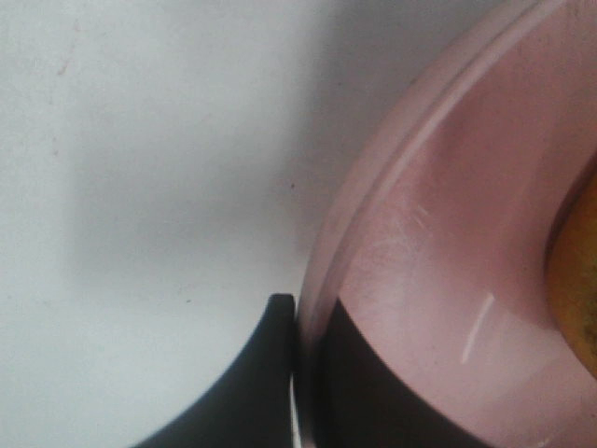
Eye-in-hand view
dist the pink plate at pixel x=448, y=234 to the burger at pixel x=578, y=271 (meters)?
Around 0.039 m.
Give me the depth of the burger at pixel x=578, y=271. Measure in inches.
Around 4.9 in.
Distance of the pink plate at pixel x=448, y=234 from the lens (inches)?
Around 4.6 in.
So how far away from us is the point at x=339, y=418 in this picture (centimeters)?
Around 6.8 cm.
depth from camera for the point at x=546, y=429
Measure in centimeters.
Around 14.8 cm.
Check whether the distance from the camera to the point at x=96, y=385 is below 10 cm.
No.
